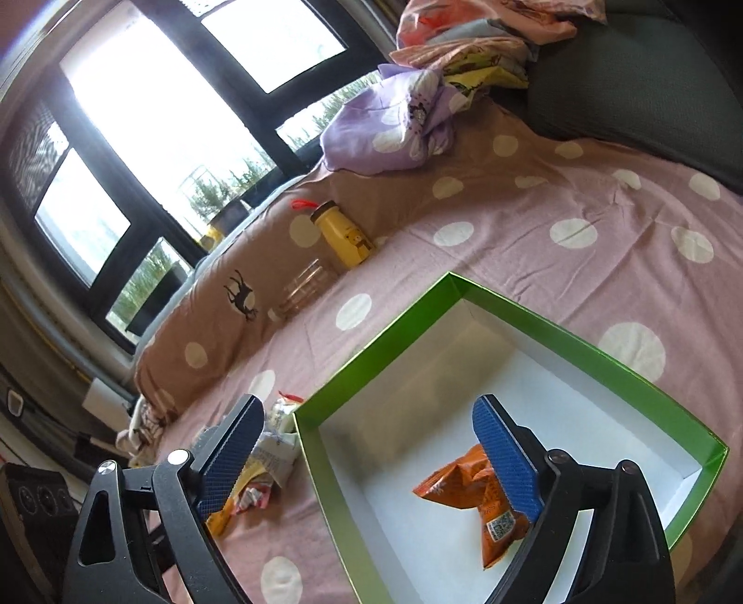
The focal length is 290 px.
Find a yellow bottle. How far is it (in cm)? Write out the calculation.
Position in the image: (352, 246)
Endpoints: (328, 243), (354, 223)
Span in pixels = sqrt((354 - 328)^2 + (243 - 223)^2) = 33 px
True span ≈ 6.3 cm
Depth = focal length * true span / span in pixels = 290 * 6.3 / 33 = 55.4 cm
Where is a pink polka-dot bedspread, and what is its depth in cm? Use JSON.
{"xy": [599, 278], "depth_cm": 22.6}
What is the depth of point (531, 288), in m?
0.27
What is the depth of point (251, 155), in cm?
103.6
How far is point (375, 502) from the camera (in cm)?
21.6
